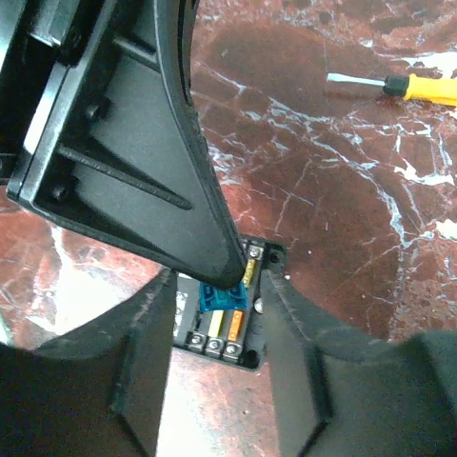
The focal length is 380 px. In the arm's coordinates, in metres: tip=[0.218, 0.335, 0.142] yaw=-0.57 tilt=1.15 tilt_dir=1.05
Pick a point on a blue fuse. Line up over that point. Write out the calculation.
Blue fuse: pixel (215, 299)
Spot straight below the gripper: (207, 276)
Gap right in the picture ≈ 0.003 m
Gap up in the picture ≈ -0.009 m
Picture right, in the arm's axes = (cos(yaw), sin(yaw)) = (cos(-0.57), sin(-0.57)) = (0.842, -0.540)
Picture up, in the arm's axes = (-sin(yaw), cos(yaw)) = (0.540, 0.842)
Move = gap right × picture right + gap up × picture up = 0.003 × (0.842, -0.540) + (-0.009) × (0.540, 0.842) = (-0.002, -0.009) m
New position = tip + move = (0.218, 0.335) + (-0.002, -0.009) = (0.216, 0.326) m
Length of the move = √((-0.002)² + (-0.009)²) = 0.009 m
Lined up already (within 0.02 m)? 0.009 < 0.02, so yes
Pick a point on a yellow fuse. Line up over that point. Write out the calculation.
Yellow fuse: pixel (213, 327)
Spot straight below the gripper: (207, 276)
Gap right in the picture ≈ -0.011 m
Gap up in the picture ≈ -0.018 m
Picture right, in the arm's axes = (cos(yaw), sin(yaw)) = (cos(-0.57), sin(-0.57)) = (0.842, -0.540)
Picture up, in the arm's axes = (-sin(yaw), cos(yaw)) = (0.540, 0.842)
Move = gap right × picture right + gap up × picture up = -0.011 × (0.842, -0.540) + (-0.018) × (0.540, 0.842) = (-0.019, -0.009) m
New position = tip + move = (0.218, 0.335) + (-0.019, -0.009) = (0.199, 0.326) m
Length of the move = √((-0.019)² + (-0.009)²) = 0.021 m
Lined up already (within 0.02 m)? 0.021 ≥ 0.02, so no
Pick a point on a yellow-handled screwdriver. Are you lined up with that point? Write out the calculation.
Yellow-handled screwdriver: pixel (454, 92)
Spot straight below the gripper: (207, 276)
Gap right in the picture ≈ 0.167 m
Gap up in the picture ≈ 0.149 m
Picture right, in the arm's axes = (cos(yaw), sin(yaw)) = (cos(-0.57), sin(-0.57)) = (0.842, -0.540)
Picture up, in the arm's axes = (-sin(yaw), cos(yaw)) = (0.540, 0.842)
Move = gap right × picture right + gap up × picture up = 0.167 × (0.842, -0.540) + 0.149 × (0.540, 0.842) = (0.221, 0.035) m
New position = tip + move = (0.218, 0.335) + (0.221, 0.035) = (0.439, 0.370) m
Length of the move = √(0.221² + 0.035²) = 0.224 m
Lined up (within 0.02 m)? 0.224 ≥ 0.02, so no
